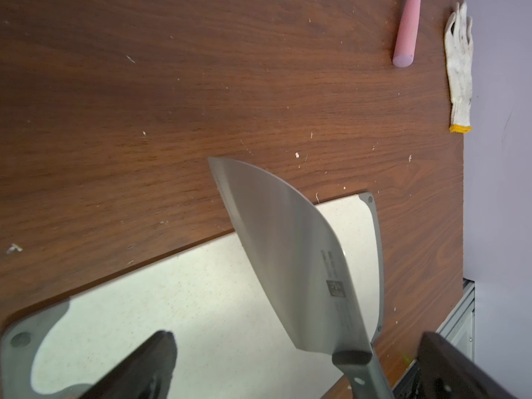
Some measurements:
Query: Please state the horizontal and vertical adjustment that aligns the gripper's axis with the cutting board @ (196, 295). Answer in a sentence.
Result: Go 77 mm to the left and 65 mm down.
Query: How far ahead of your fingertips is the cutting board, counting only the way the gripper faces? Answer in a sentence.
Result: The cutting board is 75 mm ahead.
